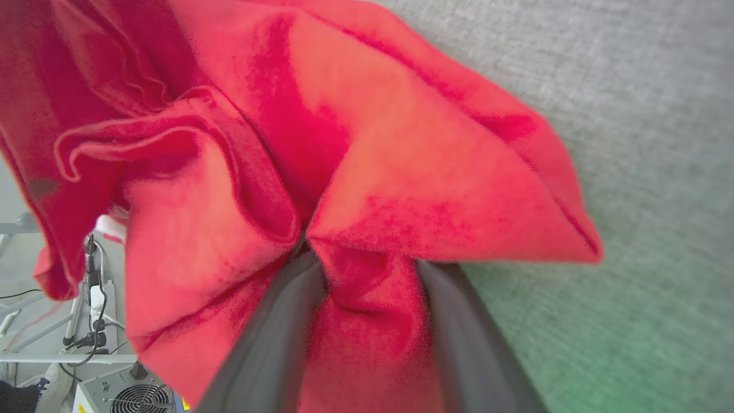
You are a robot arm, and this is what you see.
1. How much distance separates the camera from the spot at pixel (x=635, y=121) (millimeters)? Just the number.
61
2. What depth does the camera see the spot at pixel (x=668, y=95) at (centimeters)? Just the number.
5.7
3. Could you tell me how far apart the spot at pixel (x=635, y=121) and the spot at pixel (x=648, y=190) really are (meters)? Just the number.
0.015
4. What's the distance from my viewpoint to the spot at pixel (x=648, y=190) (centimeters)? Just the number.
6.0
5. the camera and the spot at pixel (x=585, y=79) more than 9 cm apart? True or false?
false
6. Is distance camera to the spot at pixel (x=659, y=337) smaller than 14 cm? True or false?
true
